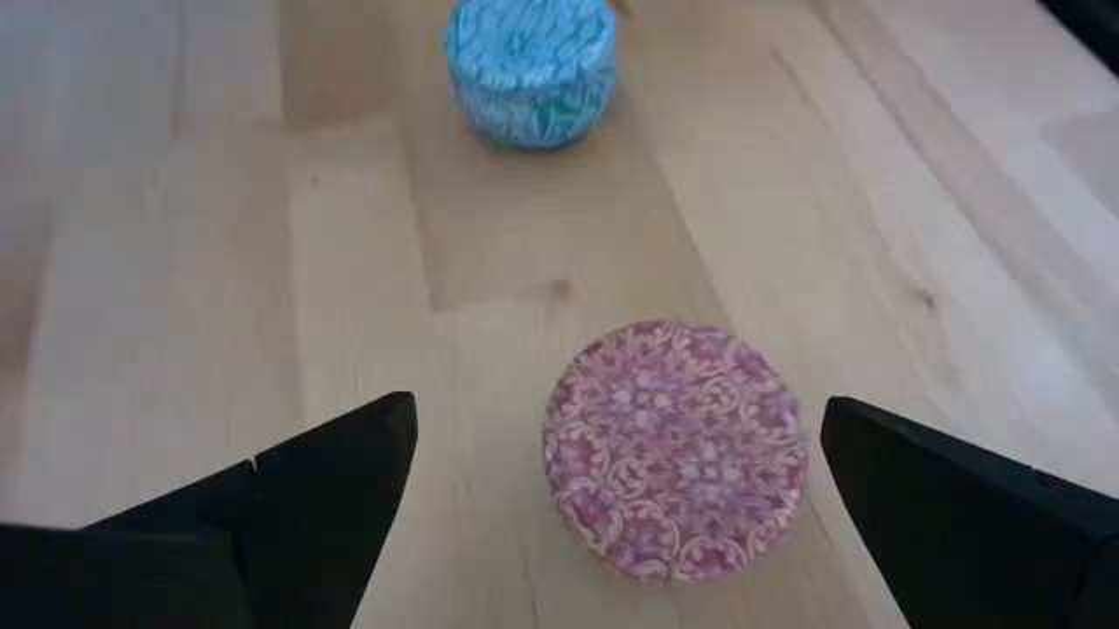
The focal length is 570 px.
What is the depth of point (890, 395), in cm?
17.3
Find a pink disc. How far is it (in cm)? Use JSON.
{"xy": [674, 439], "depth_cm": 13.2}
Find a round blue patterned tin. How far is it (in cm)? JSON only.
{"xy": [527, 46], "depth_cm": 19.5}
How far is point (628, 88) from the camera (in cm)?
23.7
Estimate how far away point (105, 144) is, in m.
0.242
